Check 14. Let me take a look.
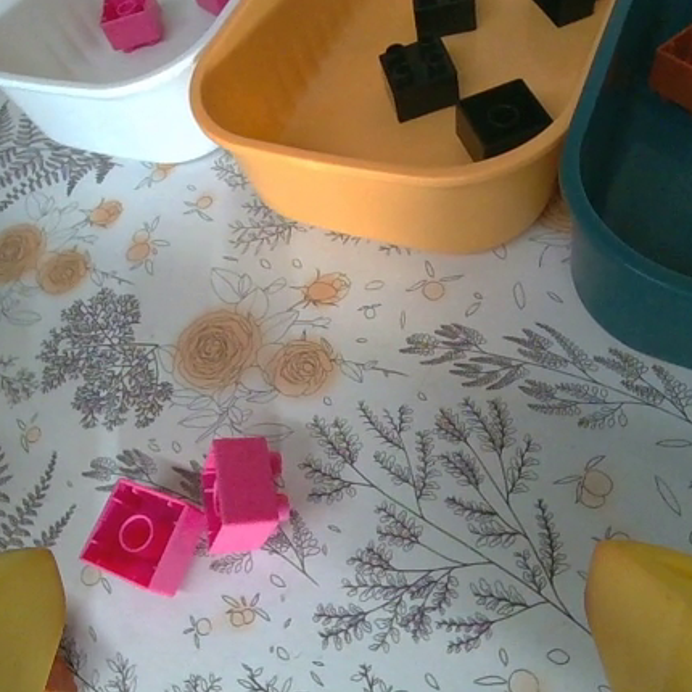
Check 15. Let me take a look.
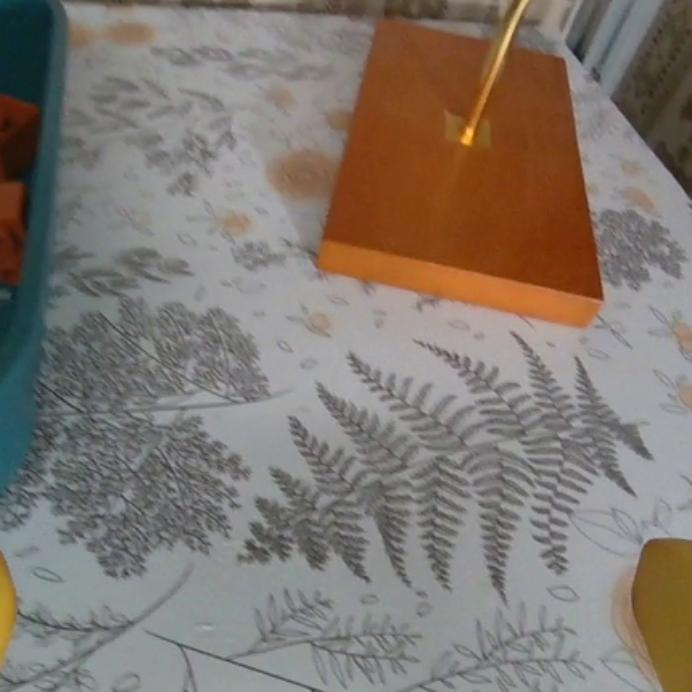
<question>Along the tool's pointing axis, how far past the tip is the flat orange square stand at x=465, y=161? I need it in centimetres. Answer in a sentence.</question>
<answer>The forward offset of the flat orange square stand at x=465, y=161 from the gripper's fingertips along the gripper's axis is 24.4 cm.</answer>
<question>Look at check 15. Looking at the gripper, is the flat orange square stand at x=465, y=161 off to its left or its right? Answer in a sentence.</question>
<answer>For alignment with the flat orange square stand at x=465, y=161, the direction of travel is right.</answer>
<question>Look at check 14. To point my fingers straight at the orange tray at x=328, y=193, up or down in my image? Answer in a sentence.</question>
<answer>Going by the hand-eye camera, the hand must shift toward the orange tray at x=328, y=193 up.</answer>
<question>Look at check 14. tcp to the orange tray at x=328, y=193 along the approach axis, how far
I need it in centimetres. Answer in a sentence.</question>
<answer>Along the tool axis, the orange tray at x=328, y=193 sits beyond the tool tip by 18.2 cm.</answer>
